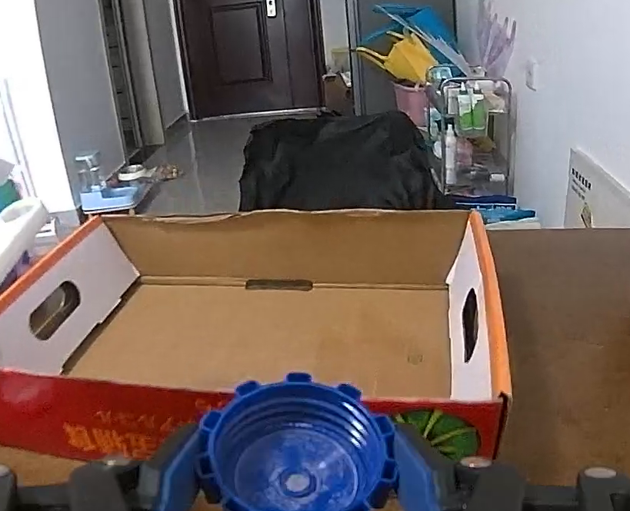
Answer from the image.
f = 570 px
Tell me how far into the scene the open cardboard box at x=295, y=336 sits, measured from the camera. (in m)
0.43
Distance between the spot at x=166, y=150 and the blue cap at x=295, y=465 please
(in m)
4.05
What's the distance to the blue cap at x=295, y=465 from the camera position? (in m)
0.14
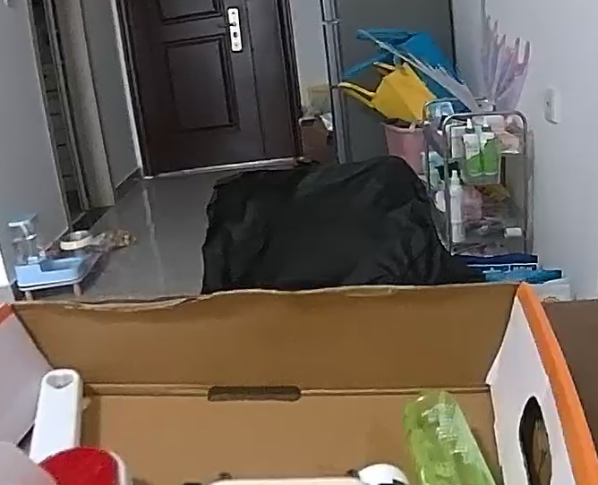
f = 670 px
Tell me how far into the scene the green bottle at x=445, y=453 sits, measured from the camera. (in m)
0.29
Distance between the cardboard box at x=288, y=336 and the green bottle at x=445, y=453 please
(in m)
0.14
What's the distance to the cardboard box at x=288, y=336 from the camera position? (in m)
0.40
